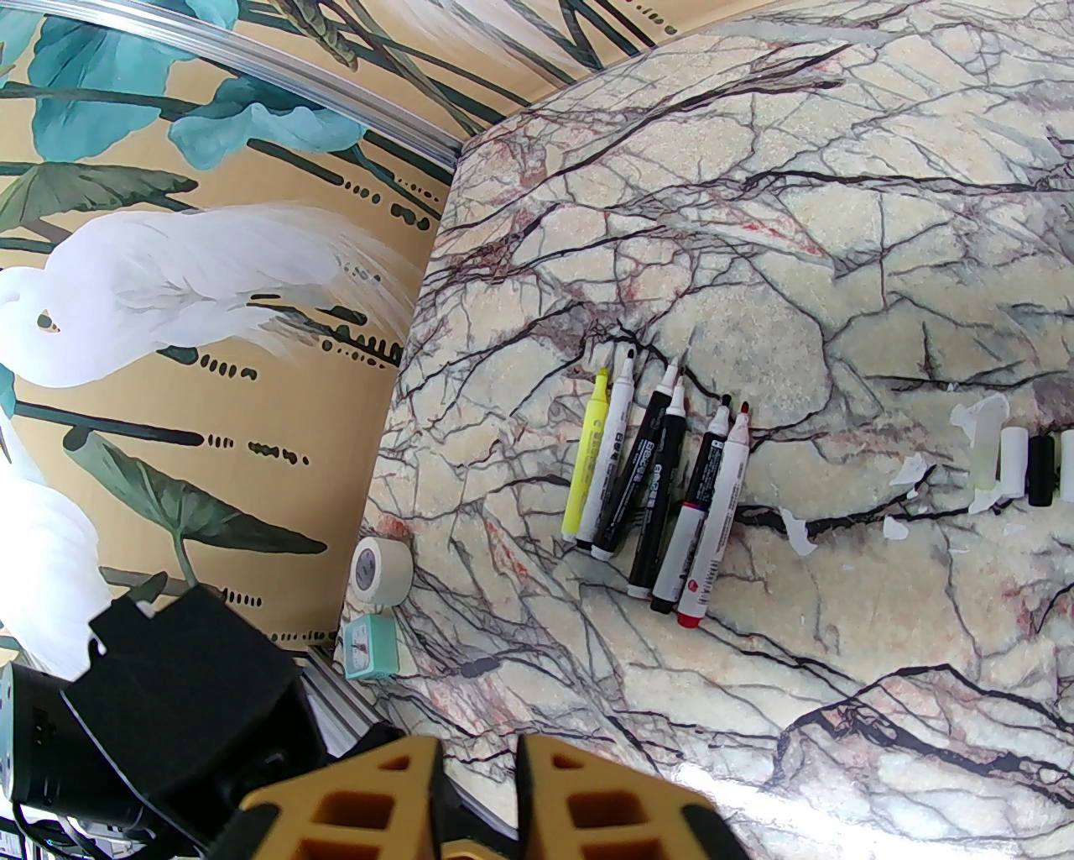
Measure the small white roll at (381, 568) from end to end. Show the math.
Actual size ≈ 6.4 cm
Opposite edges: (376, 604), (386, 539)
Apparent size = √((386 - 376)² + (604 - 539)²) = 66 px
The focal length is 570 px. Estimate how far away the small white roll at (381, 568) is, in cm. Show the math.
Depth = focal length × actual size / apparent size = 570 × 6.4 / 66 = 55.3 cm
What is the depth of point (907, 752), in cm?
17.0
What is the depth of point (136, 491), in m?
0.557
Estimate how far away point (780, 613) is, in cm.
25.6
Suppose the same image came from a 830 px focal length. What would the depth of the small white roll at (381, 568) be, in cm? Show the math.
Depth = focal length × actual size / apparent size = 830 × 6.4 / 66 = 80.5 cm
